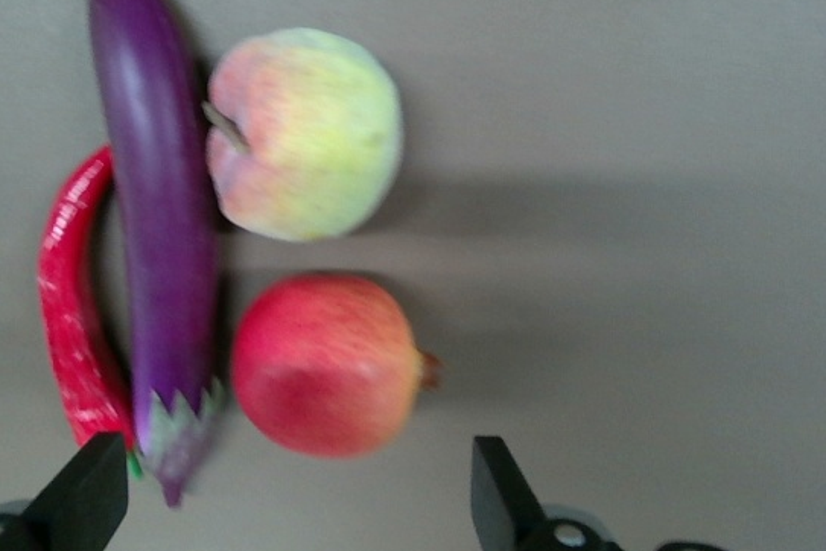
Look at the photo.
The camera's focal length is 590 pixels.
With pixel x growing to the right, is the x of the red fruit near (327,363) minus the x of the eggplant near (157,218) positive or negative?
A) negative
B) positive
B) positive
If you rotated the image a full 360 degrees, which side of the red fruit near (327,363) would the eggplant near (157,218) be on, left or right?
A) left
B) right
A) left
